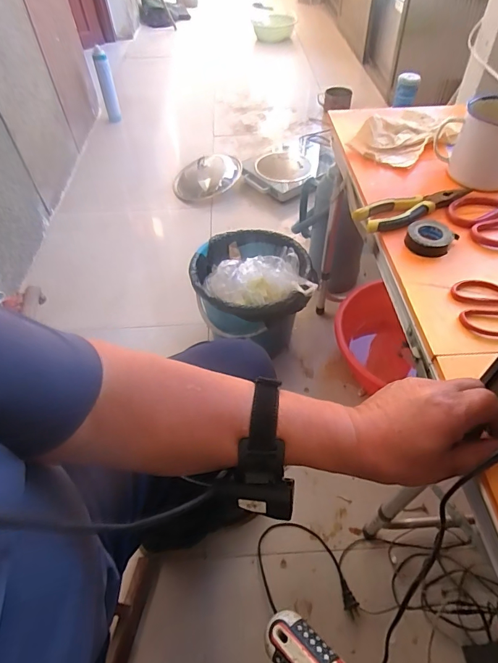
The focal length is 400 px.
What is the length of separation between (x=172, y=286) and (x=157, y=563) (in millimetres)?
911

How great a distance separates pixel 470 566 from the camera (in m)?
0.731

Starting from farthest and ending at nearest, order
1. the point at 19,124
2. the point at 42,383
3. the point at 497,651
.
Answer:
1. the point at 19,124
2. the point at 497,651
3. the point at 42,383

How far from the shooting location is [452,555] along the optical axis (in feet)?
2.458

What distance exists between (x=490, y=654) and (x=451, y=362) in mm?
498

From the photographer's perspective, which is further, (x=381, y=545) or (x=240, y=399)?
(x=381, y=545)

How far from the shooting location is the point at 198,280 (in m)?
0.926

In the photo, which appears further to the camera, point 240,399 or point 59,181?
point 59,181

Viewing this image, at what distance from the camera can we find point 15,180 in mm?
1298

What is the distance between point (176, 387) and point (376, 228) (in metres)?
0.359

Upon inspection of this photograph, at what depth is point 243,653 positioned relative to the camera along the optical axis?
0.663 m

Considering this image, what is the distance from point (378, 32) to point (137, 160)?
143.6cm

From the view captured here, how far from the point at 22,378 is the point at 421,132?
692 millimetres

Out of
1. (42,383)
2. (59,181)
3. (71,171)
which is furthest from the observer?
(71,171)

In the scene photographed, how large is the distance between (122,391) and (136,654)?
63.9cm

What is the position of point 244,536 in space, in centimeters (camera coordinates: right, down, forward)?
(-0.9, 40.0, 78.5)

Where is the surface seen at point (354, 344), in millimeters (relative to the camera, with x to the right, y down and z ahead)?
(309, 39, 1178)

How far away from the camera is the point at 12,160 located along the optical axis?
4.297ft

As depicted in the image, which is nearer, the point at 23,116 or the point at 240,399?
the point at 240,399

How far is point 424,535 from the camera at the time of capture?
0.765 meters

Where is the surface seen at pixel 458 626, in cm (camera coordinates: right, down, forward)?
(35.8, 50.5, 68.8)

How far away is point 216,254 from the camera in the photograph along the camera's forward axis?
3.322 ft

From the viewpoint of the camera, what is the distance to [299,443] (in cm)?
31.2
